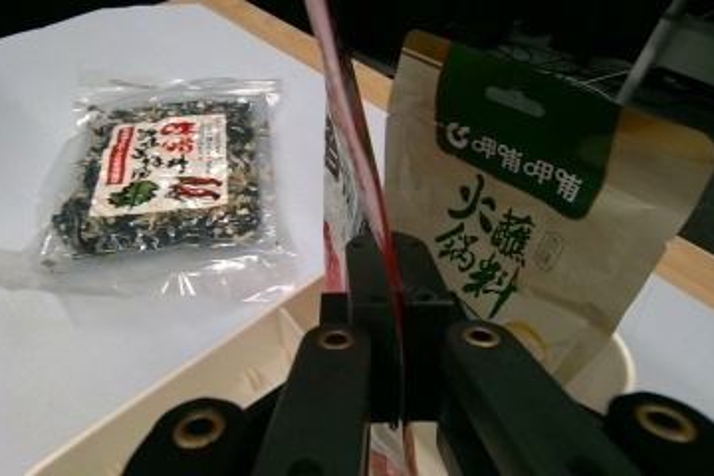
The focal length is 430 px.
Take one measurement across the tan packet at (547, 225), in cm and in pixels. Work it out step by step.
Actual size ≈ 12.3 cm
Edges: (386, 164), (653, 265)
Size in pixels = sqrt((653 - 386)^2 + (265 - 164)^2) = 285 px
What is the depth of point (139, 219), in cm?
31.3
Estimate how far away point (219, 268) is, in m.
0.305
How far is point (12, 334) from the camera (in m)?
0.271
